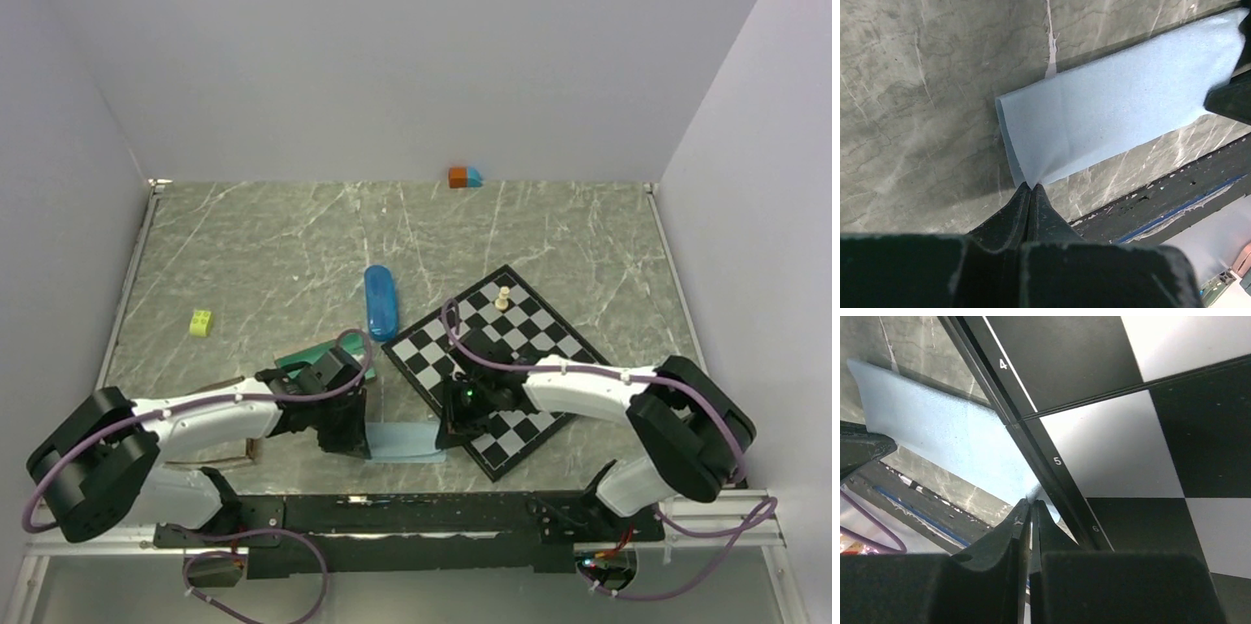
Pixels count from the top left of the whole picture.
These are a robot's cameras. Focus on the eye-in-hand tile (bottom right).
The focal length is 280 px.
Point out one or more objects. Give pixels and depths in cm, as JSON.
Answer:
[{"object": "chessboard", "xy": [1162, 444], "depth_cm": 7.4}]

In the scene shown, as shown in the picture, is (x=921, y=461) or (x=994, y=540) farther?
(x=921, y=461)

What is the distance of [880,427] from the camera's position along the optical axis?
0.18m

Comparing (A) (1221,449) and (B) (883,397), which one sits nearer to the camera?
(A) (1221,449)

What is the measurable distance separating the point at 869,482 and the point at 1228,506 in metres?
0.35

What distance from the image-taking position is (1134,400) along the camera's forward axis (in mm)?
70

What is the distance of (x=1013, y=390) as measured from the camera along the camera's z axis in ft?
0.29

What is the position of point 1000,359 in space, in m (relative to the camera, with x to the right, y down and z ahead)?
(-0.014, -0.033, 0.083)

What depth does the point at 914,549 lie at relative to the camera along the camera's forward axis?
0.42 metres

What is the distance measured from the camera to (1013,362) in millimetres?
81

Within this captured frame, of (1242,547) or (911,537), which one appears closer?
(1242,547)

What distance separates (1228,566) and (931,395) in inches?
5.77

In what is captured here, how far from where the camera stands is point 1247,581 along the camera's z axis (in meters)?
0.09

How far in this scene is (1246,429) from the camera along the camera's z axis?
6.1cm

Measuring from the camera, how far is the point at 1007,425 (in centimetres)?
9.9

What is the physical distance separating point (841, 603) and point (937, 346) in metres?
0.12

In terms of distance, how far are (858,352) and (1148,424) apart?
17.2 centimetres

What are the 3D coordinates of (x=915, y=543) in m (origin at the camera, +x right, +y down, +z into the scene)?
(-0.185, 0.106, 0.394)
